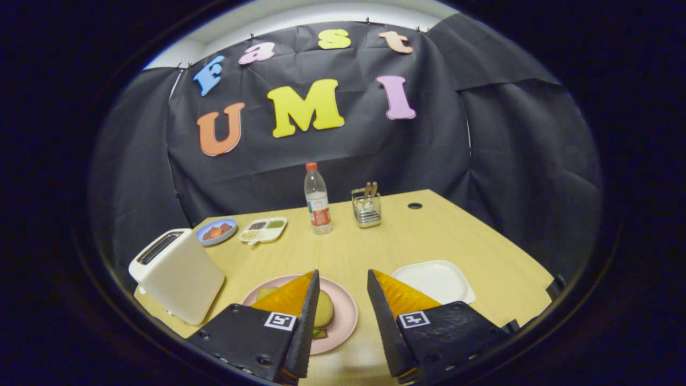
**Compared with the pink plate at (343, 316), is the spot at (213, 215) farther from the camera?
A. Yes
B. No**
A

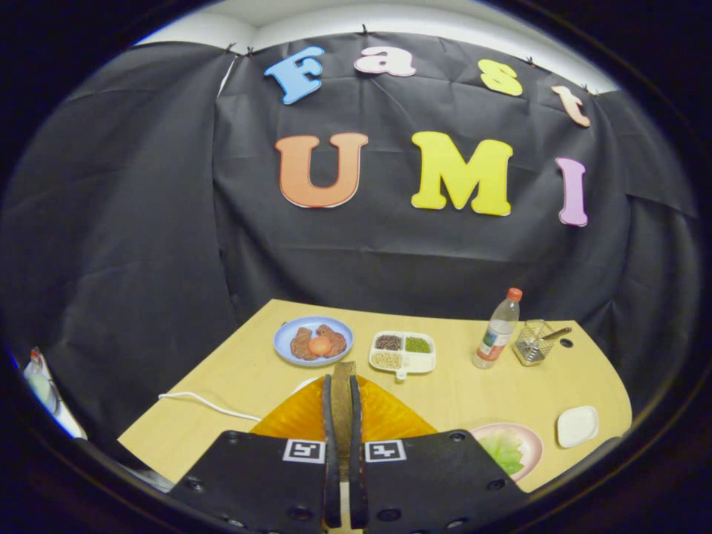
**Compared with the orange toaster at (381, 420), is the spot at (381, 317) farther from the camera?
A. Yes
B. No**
A

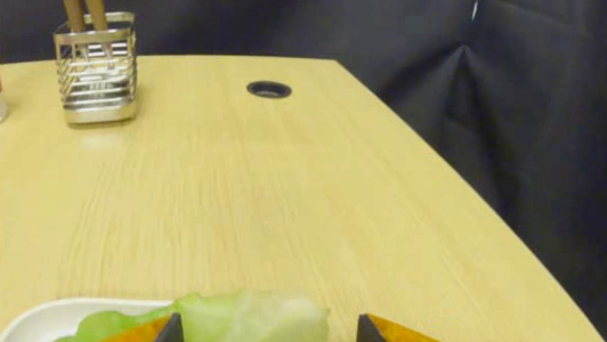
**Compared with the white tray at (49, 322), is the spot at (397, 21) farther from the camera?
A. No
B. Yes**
B

